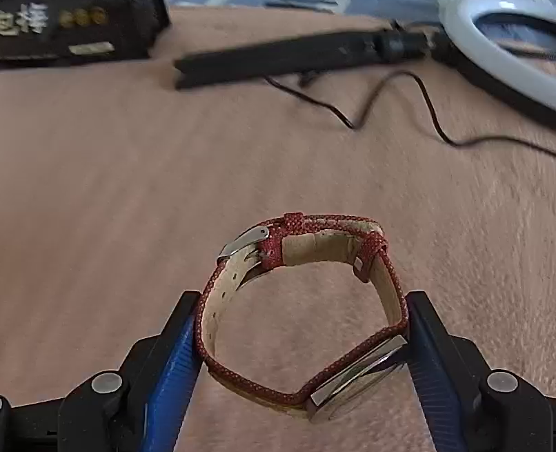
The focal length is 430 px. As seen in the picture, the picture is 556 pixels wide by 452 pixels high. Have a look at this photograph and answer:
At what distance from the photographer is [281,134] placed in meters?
0.280

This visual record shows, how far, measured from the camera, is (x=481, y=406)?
7.2cm

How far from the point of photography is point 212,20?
0.389 m

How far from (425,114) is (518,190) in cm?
8.8

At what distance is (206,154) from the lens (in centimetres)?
27.4

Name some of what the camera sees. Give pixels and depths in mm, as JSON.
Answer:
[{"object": "red-strapped watch", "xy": [305, 319], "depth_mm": 199}]

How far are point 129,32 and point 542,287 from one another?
1.225 feet

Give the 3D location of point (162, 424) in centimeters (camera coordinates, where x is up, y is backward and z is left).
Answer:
(-4.1, -7.9, 2.4)

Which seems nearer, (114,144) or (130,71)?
(114,144)

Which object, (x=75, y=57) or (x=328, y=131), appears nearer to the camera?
(x=328, y=131)

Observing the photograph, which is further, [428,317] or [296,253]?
[296,253]

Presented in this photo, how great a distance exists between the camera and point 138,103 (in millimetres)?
316

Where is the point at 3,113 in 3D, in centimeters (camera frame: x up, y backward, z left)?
(9.9, -33.0, 26.2)

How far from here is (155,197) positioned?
254 millimetres

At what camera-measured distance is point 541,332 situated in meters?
0.179

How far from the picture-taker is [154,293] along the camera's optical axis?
0.212m

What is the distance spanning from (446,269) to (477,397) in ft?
0.474
